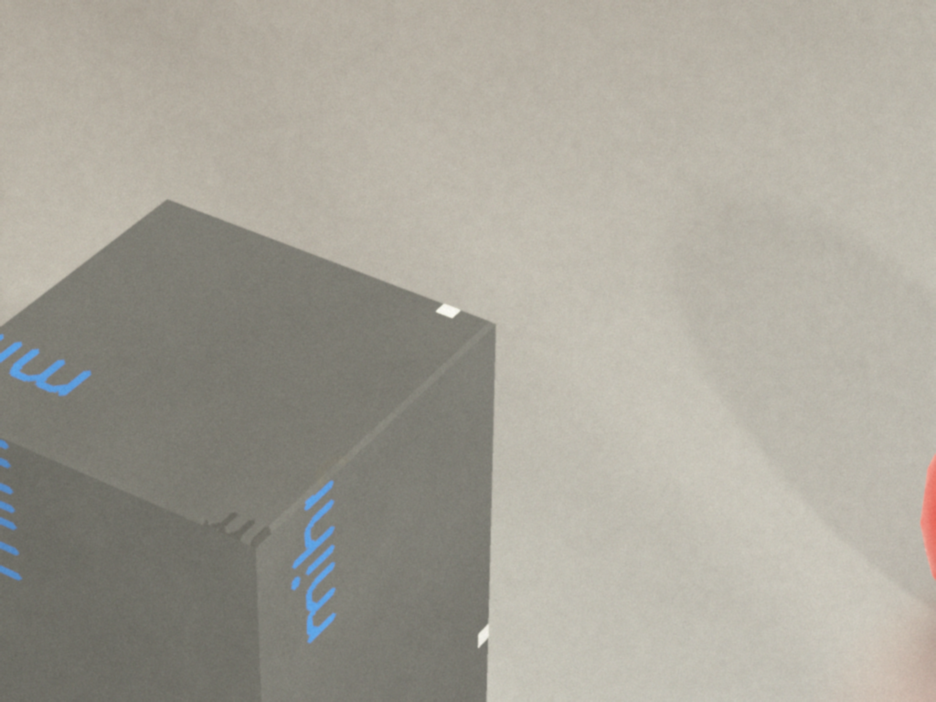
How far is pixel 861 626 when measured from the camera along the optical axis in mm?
733

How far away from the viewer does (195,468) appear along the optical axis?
465 mm

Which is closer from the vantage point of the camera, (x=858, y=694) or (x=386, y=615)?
(x=386, y=615)

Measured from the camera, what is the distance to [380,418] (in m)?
0.476

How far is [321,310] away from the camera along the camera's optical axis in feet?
1.639

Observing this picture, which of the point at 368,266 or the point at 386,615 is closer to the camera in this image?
the point at 386,615

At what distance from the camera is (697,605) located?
0.738 m

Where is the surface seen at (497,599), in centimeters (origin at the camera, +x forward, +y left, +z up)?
(73.9, -0.7, -6.2)

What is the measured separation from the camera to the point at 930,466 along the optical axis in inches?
28.25

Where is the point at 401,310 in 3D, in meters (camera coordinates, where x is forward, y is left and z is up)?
(0.500, 0.011, 0.007)

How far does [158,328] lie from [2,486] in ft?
0.126

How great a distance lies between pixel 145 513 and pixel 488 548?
0.280 ft

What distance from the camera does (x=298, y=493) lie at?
18.13 inches

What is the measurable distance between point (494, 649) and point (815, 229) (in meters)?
0.208

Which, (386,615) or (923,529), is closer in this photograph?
(386,615)

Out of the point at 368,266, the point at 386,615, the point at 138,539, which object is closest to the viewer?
the point at 138,539

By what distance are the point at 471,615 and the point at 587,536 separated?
0.231 m

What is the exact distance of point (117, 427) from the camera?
473mm

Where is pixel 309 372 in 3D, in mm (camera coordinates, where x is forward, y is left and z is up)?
(486, 26, -4)

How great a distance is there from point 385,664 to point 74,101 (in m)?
0.452

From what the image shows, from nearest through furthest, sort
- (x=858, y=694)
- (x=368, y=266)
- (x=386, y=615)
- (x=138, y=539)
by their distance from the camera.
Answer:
(x=138, y=539), (x=386, y=615), (x=858, y=694), (x=368, y=266)

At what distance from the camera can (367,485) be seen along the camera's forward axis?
477 millimetres
